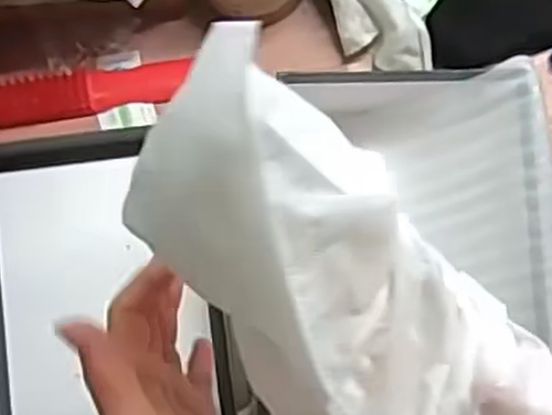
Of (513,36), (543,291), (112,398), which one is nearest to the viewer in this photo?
(112,398)

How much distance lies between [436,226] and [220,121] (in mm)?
361

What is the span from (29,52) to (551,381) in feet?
1.609

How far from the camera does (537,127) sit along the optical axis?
554 millimetres

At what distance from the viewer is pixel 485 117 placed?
0.572 meters

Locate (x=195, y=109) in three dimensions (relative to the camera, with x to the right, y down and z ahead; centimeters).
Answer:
(-2.6, -3.2, 26.5)

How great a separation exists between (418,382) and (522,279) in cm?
24.8

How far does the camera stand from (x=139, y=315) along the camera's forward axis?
410 mm

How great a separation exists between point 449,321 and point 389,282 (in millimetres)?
42

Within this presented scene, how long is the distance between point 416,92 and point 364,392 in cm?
30.7

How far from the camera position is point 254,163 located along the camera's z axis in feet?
0.849

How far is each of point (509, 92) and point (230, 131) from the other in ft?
1.176

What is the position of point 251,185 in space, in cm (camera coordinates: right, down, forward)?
(-0.8, -0.7, 26.2)

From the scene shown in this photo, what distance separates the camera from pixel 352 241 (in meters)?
0.302

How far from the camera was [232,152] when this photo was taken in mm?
260

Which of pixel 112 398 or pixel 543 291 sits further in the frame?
pixel 543 291

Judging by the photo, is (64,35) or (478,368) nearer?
(478,368)

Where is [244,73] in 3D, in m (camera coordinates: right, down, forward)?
(-0.010, -0.041, 0.252)

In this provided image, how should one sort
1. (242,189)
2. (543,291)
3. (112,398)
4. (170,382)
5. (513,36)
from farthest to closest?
(513,36) > (543,291) > (170,382) > (112,398) > (242,189)

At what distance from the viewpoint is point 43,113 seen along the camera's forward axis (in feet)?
2.190

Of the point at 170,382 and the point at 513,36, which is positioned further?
the point at 513,36

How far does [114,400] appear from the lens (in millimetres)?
342

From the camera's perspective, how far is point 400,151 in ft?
1.943
